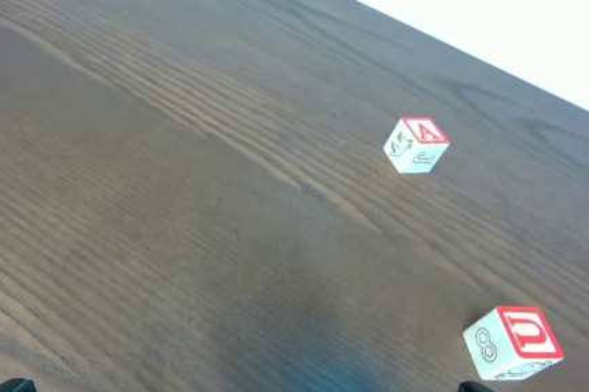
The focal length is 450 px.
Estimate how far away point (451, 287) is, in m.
0.282
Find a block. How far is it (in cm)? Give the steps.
Location: (510, 340)
Edge pixels: (474, 361), (547, 324)
Size in pixels = sqrt((547 - 474)**2 + (361 - 324)**2) = 82 px
Real size ~ 4.3 cm
Distance from the camera = focal length * real size / size in pixels = 450 * 4.3 / 82 = 23.6 cm
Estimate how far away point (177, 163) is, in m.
0.292
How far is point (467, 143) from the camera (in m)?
0.392
